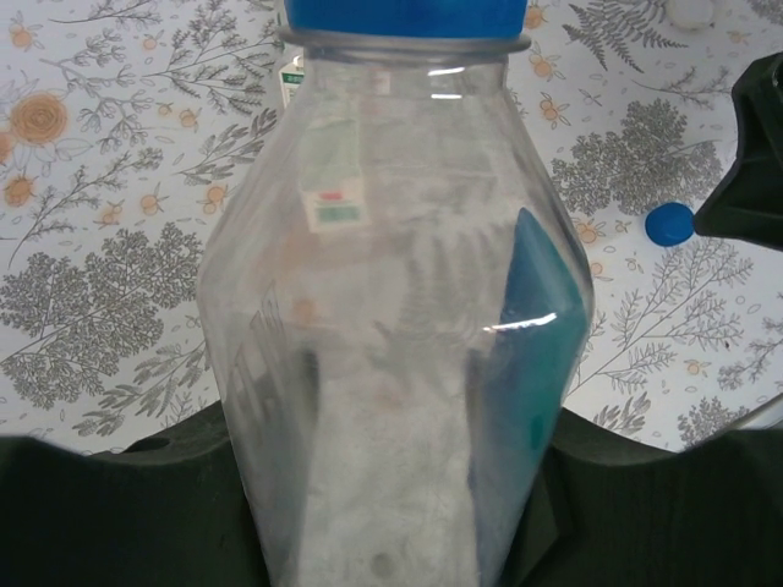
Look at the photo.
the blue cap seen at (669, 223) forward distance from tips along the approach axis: 17.5 cm
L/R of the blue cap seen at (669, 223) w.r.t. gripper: Right
